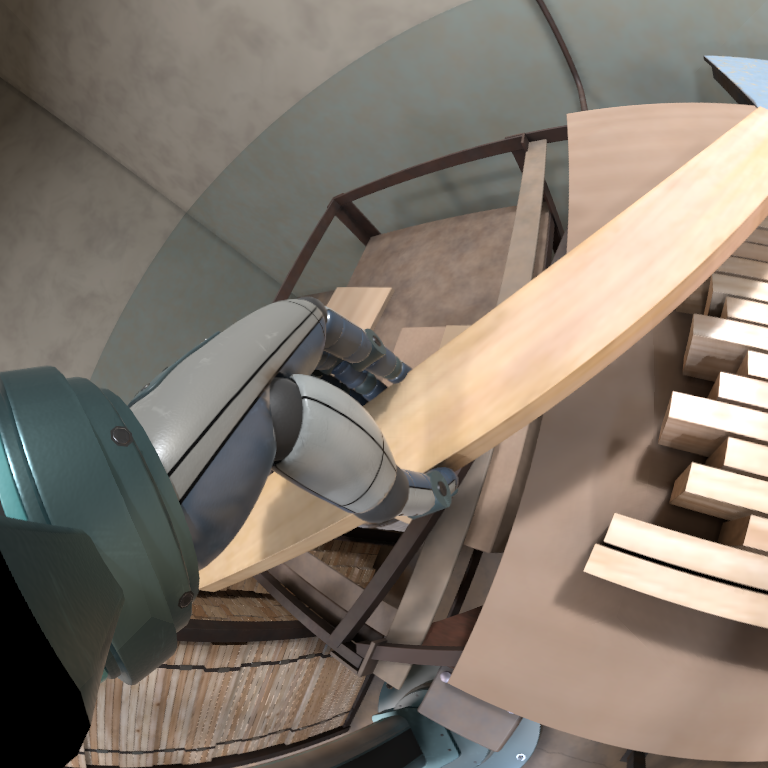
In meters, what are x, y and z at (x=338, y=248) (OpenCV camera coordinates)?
(-0.231, -0.689, 1.649)

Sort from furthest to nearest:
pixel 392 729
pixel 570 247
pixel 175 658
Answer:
1. pixel 392 729
2. pixel 175 658
3. pixel 570 247

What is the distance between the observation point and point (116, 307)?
1.46 m

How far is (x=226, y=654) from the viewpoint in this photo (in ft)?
1.70

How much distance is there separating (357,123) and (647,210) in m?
1.10

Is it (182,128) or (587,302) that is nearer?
(587,302)

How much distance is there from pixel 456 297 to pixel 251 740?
1.27 meters

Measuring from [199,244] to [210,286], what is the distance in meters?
0.28

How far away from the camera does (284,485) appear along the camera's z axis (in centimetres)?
21.4

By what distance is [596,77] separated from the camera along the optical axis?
18.98 inches

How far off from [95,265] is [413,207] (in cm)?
168.7

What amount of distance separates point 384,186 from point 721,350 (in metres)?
0.73

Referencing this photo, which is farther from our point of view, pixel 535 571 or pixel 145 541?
pixel 535 571

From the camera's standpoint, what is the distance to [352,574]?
39.59 inches

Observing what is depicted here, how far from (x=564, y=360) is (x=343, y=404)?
0.10 meters

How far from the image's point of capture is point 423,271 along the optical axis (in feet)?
2.29

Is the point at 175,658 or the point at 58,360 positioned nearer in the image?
the point at 175,658

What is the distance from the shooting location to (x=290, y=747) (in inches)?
24.35

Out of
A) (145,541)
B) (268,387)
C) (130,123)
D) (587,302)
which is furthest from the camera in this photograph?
(130,123)

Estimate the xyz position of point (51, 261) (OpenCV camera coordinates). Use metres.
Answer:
(-1.752, -0.646, 1.125)

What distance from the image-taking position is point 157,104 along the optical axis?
0.89 meters

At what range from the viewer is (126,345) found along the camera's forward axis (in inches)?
60.35

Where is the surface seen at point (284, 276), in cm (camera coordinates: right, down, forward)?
(-65.5, -70.8, 213.1)
